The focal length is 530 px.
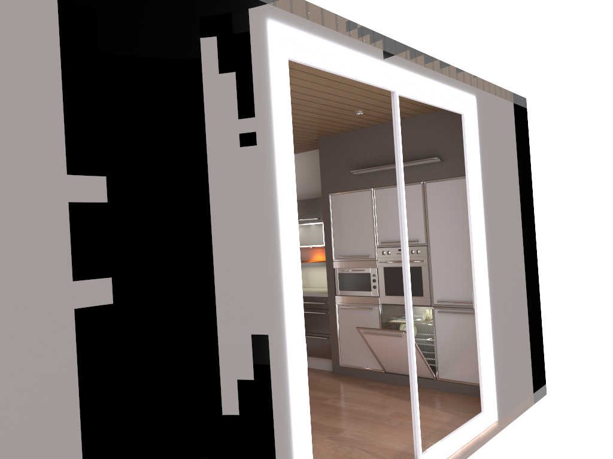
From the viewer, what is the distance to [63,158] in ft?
5.82

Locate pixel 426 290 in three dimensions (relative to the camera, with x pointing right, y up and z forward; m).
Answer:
(1.18, -0.60, 5.21)

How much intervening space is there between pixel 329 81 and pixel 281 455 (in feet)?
8.51

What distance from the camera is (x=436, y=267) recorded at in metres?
5.14

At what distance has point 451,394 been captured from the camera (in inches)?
198

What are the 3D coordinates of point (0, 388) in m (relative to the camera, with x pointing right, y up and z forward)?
(-0.92, -0.48, 1.59)

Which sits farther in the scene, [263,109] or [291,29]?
[291,29]

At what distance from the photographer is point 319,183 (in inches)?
270

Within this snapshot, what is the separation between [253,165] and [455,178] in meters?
3.04

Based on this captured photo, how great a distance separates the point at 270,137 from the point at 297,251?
578mm

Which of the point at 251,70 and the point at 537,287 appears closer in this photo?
the point at 251,70

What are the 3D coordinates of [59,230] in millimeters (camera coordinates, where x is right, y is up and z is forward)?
(-815, -3, 1752)

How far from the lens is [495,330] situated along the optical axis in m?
4.34

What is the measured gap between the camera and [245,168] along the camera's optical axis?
238 cm

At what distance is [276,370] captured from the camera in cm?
245

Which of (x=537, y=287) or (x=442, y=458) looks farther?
(x=537, y=287)

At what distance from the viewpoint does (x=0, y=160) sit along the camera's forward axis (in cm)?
163

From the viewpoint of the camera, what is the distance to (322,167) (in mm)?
6046

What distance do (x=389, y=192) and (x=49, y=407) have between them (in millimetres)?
4238

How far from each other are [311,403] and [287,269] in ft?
9.42

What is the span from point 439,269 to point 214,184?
133 inches

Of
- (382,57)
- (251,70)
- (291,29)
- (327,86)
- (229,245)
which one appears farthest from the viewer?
(327,86)

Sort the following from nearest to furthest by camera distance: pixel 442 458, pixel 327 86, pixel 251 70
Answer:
pixel 251 70, pixel 442 458, pixel 327 86
